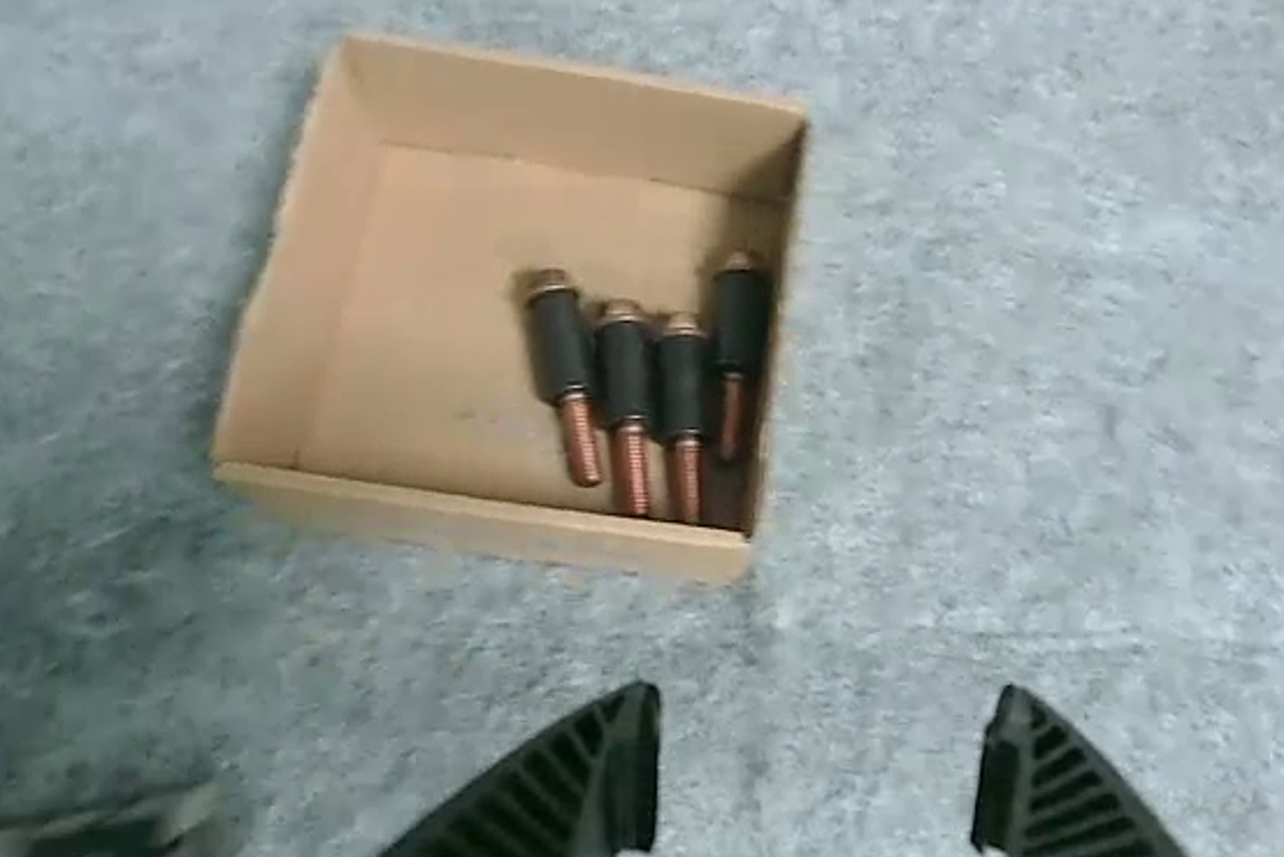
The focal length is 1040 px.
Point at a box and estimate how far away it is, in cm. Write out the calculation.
Pixel: (340, 240)
Endpoints: (477, 549), (547, 64)
Span in pixels = √((547 − 477)² + (549 − 64)²) = 490 px
Real span ≈ 15.7 cm
Distance = focal length × real span / span in pixels = 1040 × 15.7 / 490 = 33.3 cm
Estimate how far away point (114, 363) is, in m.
0.35
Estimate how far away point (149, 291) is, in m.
0.36
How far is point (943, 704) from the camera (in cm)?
33.7
